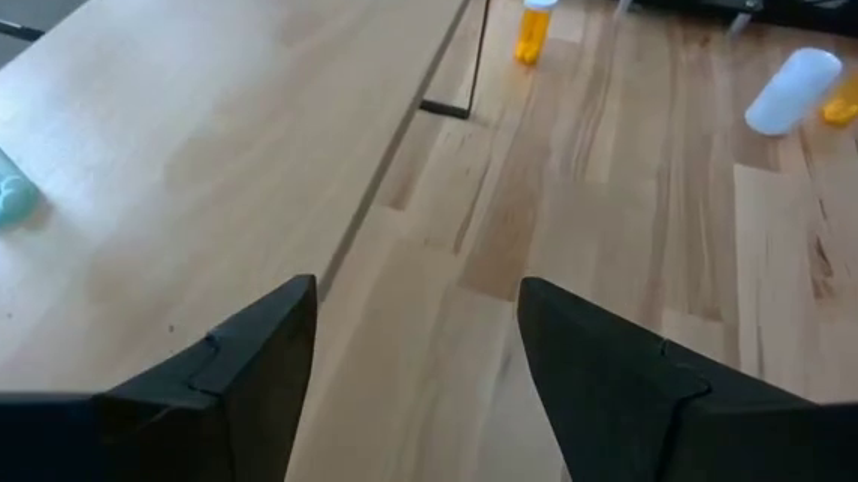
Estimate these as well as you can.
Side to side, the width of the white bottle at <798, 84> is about 0.035 m.
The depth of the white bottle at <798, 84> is 0.350 m.
